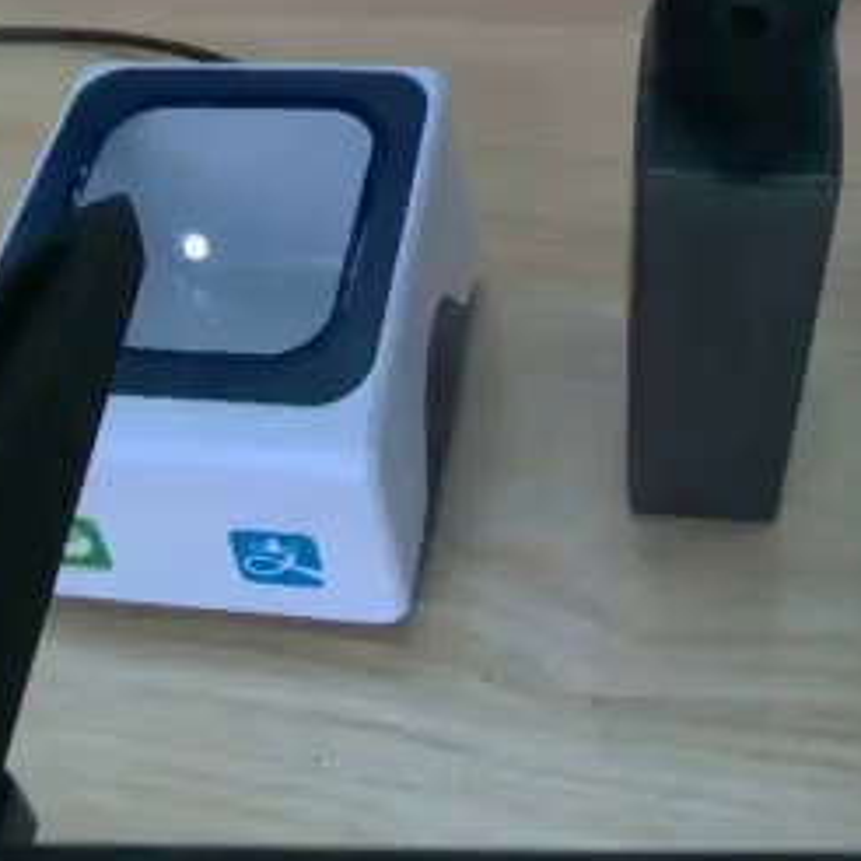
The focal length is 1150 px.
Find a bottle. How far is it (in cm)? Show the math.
Position in the image: (736, 131)
Edges: (639, 180), (838, 193)
Span in pixels = √((838 − 639)² + (193 − 180)²) = 199 px
Physical span ≈ 3.4 cm
Depth = focal length × physical span / span in pixels = 1150 × 3.4 / 199 = 19.6 cm
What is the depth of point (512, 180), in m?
0.377
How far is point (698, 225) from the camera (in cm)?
20.3
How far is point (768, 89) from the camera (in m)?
0.189
